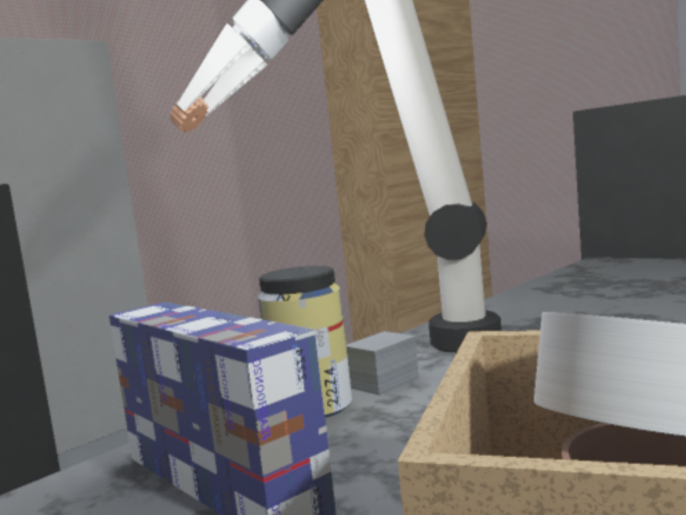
distant one of the gear at column 189, row 115, the spot at column 326, row 394 = gear at column 189, row 115
distant one of the block at column 383, row 362, the box at column 228, row 413 = block
distant one of the spot at column 503, row 296, the spot at column 442, row 25 = spot at column 442, row 25
distant one of the spot at column 347, row 84, the spot at column 439, row 149 = spot at column 347, row 84
distant one of the spot at column 498, row 384, the spot at column 392, row 370 = spot at column 392, row 370
the block at column 383, row 362 ↔ the box at column 228, row 413 distance (cm) = 28.8
